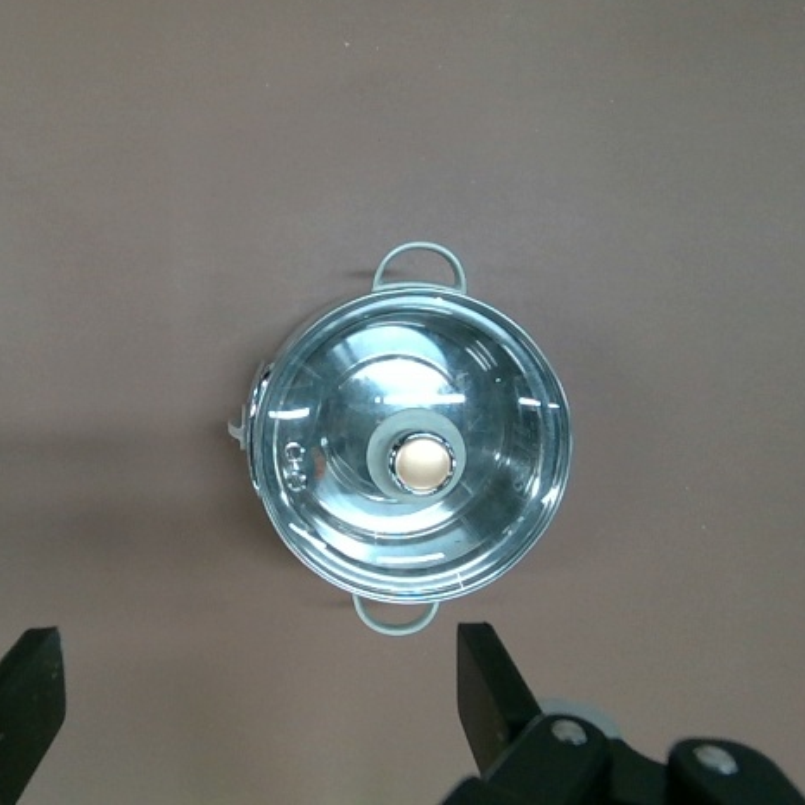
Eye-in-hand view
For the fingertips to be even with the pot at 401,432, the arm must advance 30.7 cm.
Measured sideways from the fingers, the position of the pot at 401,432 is 8.1 cm to the right.
